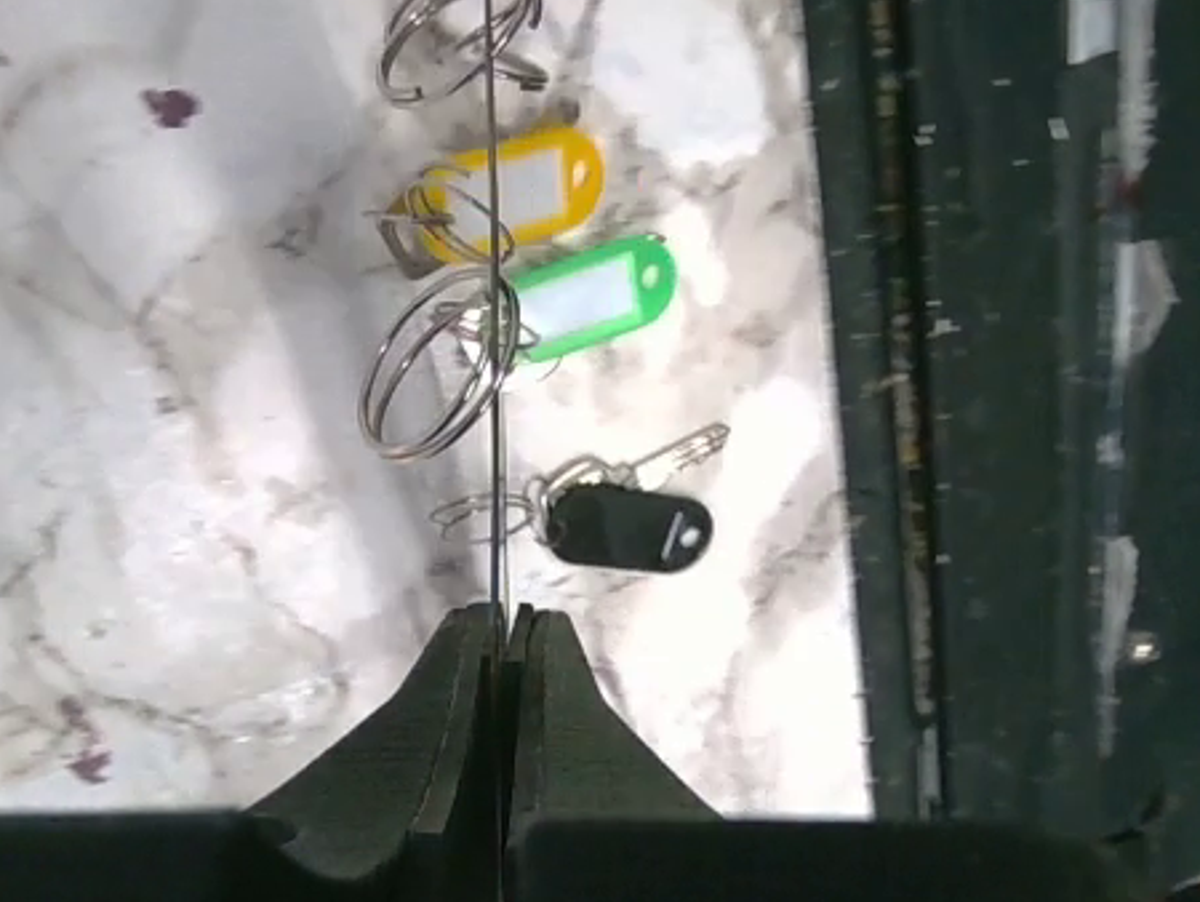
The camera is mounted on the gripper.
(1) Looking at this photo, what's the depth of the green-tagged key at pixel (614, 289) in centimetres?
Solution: 24.6 centimeters
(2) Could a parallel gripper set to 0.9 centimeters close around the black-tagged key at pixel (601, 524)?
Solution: No
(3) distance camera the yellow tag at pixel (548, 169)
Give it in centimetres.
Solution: 23.0 centimeters
